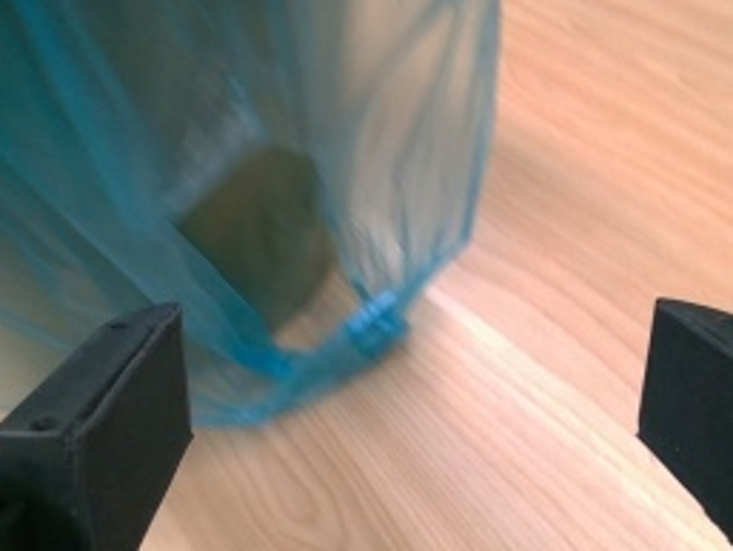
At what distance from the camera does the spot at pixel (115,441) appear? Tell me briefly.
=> From the lens, the spot at pixel (115,441) is about 2.8 inches away.
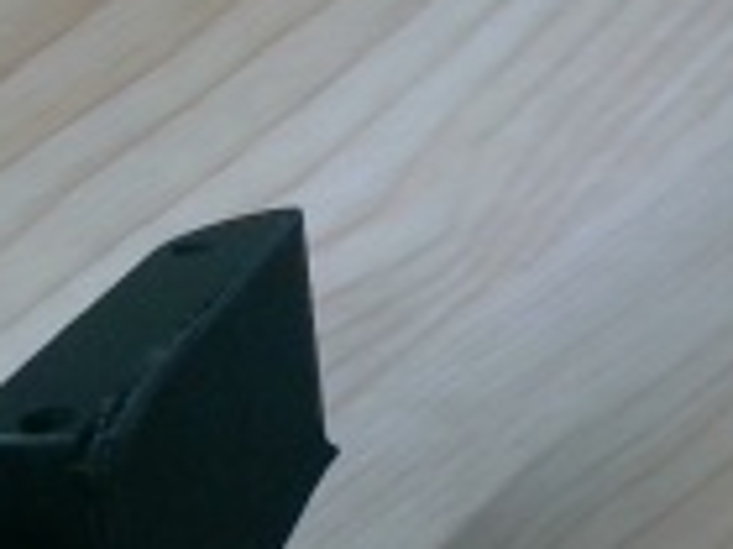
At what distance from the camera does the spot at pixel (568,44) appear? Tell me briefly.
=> From the lens, the spot at pixel (568,44) is about 5.9 inches away.
